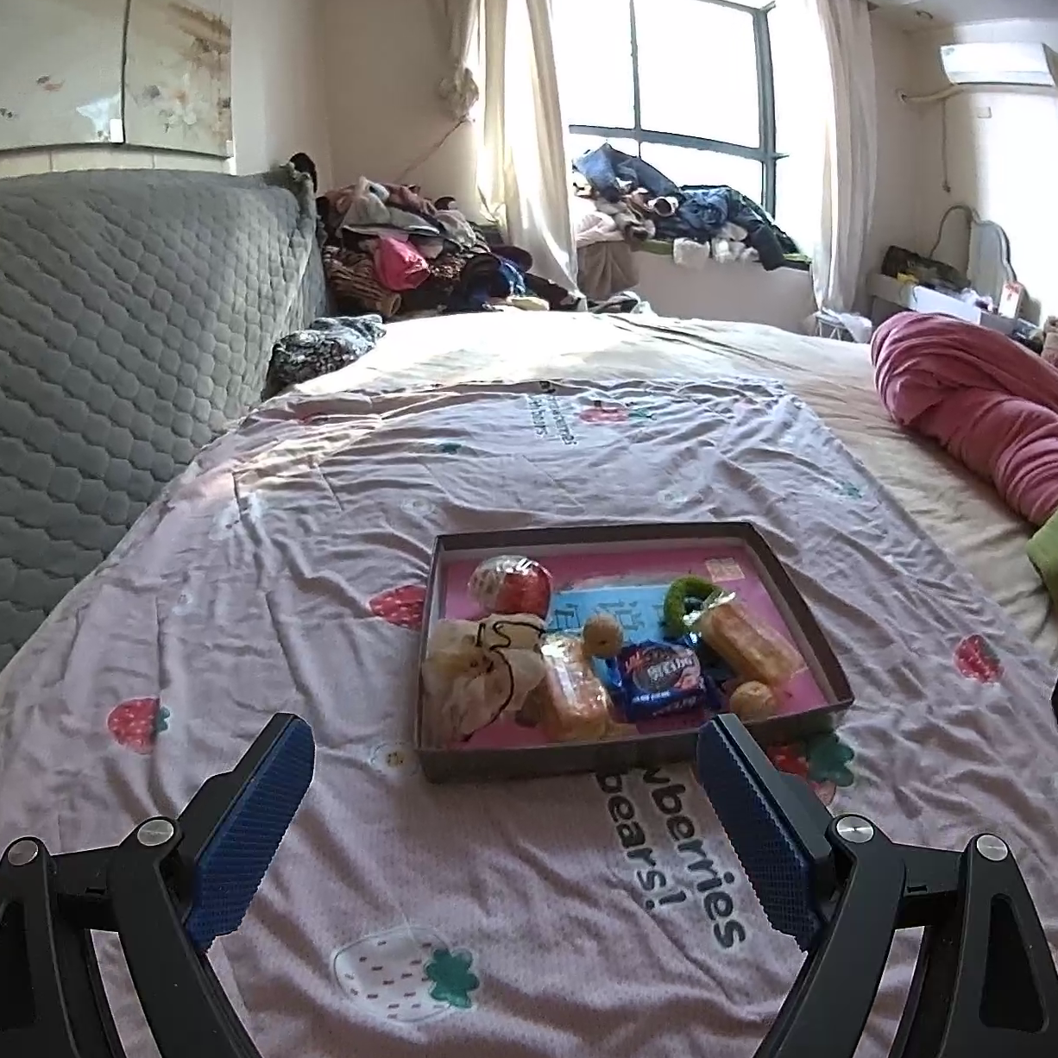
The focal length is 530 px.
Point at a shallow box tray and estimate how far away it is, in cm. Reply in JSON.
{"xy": [636, 755], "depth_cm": 31.7}
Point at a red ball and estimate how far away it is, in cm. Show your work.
Pixel: (511, 584)
Edge pixels: (469, 582), (552, 589)
Size in the image = sqrt((552 - 469)**2 + (589 - 582)**2) = 83 px
Real size ~ 6.6 cm
Depth = focal length * real size / size in the image = 530 * 6.6 / 83 = 42.1 cm
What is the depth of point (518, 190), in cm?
197.0
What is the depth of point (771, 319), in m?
2.45
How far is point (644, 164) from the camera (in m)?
2.35
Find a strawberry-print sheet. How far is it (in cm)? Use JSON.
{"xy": [519, 975], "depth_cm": 21.5}
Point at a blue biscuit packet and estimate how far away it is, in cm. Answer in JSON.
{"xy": [662, 679], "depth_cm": 34.7}
